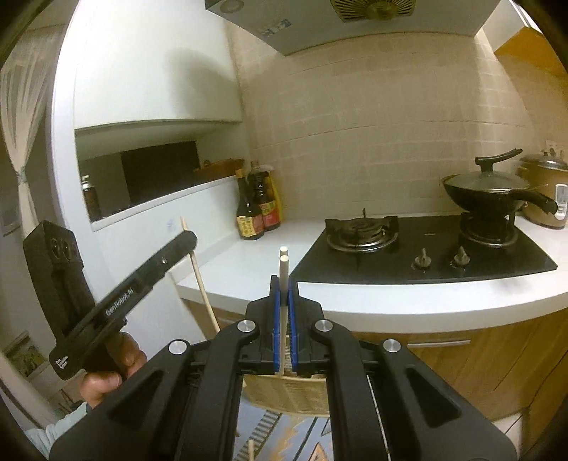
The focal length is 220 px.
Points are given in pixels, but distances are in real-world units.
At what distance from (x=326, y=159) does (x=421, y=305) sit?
68.6cm

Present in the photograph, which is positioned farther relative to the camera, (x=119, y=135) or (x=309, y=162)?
(x=309, y=162)

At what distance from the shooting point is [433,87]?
0.539 metres

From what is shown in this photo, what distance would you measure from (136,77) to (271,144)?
25.16 inches

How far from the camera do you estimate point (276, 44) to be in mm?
620

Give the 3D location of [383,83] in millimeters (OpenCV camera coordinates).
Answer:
(381, -560, 626)

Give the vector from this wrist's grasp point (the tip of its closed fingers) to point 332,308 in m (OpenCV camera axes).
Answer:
(0.087, 0.105, 0.245)

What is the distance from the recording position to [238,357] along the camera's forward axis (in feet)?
0.216

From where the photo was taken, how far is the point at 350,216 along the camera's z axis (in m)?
0.889

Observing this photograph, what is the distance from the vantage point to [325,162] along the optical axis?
85.3cm

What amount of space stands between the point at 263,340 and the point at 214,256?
0.704 metres

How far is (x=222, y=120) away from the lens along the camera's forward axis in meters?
0.805

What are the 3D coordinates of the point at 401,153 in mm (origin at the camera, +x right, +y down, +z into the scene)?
(448, -293, 706)

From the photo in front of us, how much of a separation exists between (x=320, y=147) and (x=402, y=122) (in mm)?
355

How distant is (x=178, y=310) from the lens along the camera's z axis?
589 mm

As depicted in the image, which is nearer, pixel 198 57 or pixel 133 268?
pixel 133 268

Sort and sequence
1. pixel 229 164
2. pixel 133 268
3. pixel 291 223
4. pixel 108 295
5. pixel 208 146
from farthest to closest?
pixel 208 146 → pixel 291 223 → pixel 229 164 → pixel 133 268 → pixel 108 295

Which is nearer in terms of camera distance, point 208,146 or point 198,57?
point 198,57

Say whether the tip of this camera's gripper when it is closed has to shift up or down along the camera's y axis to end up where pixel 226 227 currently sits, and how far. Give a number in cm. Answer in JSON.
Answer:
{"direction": "up", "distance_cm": 4.8}

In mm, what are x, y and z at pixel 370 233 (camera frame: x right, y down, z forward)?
(244, 8, 578)

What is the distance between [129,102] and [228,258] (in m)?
0.593

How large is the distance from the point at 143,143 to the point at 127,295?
872mm

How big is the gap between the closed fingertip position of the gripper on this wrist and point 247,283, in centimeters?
41.5

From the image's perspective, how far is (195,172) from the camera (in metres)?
0.891

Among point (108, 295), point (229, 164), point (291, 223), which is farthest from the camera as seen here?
point (291, 223)

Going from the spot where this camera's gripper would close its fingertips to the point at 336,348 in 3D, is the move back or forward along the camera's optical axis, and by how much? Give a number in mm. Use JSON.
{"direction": "back", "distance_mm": 62}

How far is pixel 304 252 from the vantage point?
2.069ft
